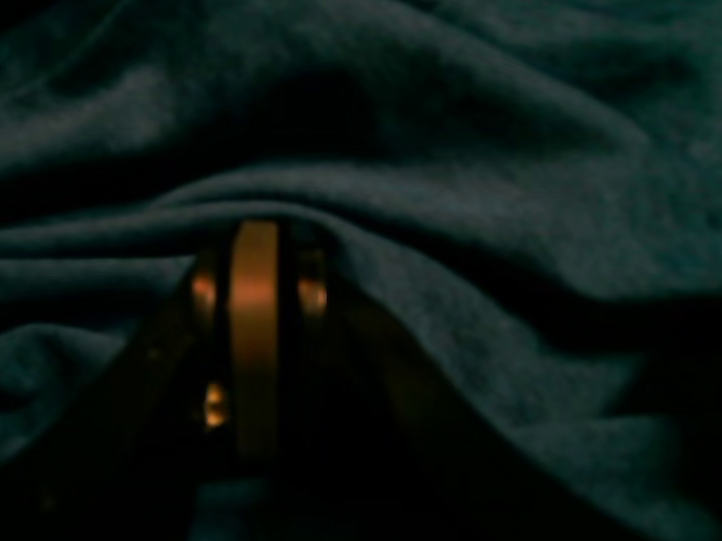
Looking through the camera, the t-shirt at 334,81 is about 4.1 inches away.
Looking at the surface at 26,109 and the surface at 412,358, what sits nearer the lens is the surface at 412,358.
Between the surface at 665,258 and the t-shirt at 334,81, the distance is 2.6 inches.
The depth of the surface at 74,56 is 4.2 inches.
distance from the surface at 412,358 to the surface at 74,56 is roughly 3.5 inches
The actual distance between the surface at 483,307 and the surface at 26,109 is close to 3.9 inches.
The distance of the surface at 87,273 from the surface at 365,254 is about 2.1 inches.
